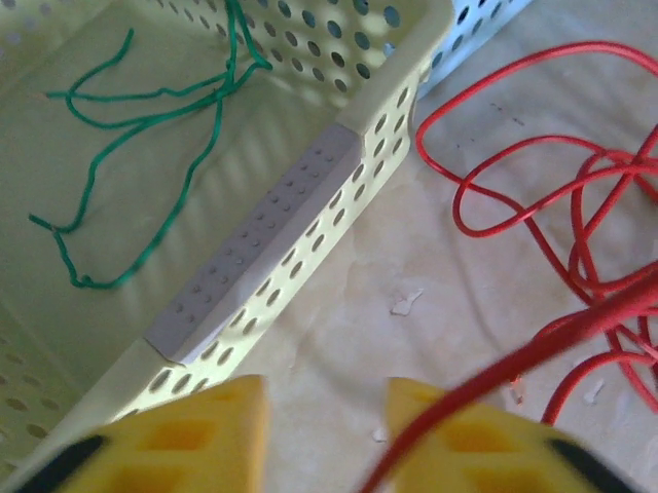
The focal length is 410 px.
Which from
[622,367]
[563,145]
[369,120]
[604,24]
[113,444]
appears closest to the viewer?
[113,444]

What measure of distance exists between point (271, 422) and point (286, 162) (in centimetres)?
12.7

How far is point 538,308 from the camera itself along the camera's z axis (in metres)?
0.166

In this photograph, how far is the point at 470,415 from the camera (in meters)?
0.073

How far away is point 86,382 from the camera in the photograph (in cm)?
18.4

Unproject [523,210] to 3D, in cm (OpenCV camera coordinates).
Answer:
(9.1, -1.8, 18.2)

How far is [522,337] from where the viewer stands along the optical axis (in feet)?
0.535

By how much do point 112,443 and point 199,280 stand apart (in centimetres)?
4.7

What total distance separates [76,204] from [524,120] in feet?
0.807

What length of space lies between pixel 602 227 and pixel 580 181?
22 mm

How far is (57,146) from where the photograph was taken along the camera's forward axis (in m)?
0.248

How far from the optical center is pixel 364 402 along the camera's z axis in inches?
6.45

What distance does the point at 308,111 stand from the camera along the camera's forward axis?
22.5cm

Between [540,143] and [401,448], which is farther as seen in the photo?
[540,143]

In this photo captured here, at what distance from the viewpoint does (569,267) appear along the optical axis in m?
0.168

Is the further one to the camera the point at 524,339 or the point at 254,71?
the point at 254,71

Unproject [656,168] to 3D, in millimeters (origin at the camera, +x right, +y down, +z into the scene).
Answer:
(141, -34, 169)

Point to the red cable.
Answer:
(576, 331)
